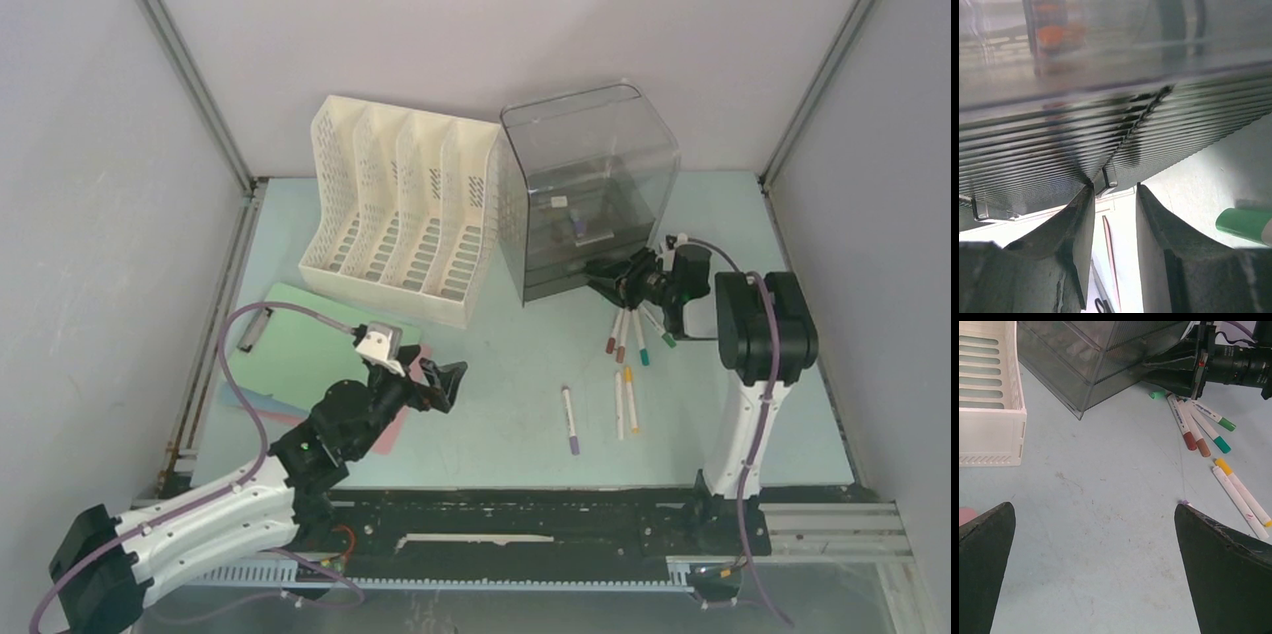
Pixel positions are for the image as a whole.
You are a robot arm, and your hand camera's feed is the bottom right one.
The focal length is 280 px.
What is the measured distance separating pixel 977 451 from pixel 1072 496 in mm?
118

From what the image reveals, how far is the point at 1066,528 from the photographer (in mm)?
310

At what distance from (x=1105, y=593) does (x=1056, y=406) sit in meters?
0.265

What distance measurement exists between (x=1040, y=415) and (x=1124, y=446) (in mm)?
127

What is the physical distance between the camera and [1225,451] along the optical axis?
47.8 cm

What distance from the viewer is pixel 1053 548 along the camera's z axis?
11.55 inches

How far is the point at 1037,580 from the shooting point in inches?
10.64

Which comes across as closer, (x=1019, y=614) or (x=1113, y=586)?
(x=1019, y=614)

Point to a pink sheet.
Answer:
[960, 517]

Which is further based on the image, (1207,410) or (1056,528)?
(1207,410)

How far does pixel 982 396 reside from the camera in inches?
14.25

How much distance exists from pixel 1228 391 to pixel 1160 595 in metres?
0.464

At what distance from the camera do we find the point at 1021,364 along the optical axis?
0.429 meters

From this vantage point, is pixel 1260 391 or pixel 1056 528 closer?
pixel 1056 528

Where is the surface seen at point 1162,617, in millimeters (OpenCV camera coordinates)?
(49, 147, 296)

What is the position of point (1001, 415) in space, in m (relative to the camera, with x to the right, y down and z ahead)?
(-0.107, -0.059, 0.256)

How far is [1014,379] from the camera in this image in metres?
0.315

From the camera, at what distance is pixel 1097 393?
0.401 meters
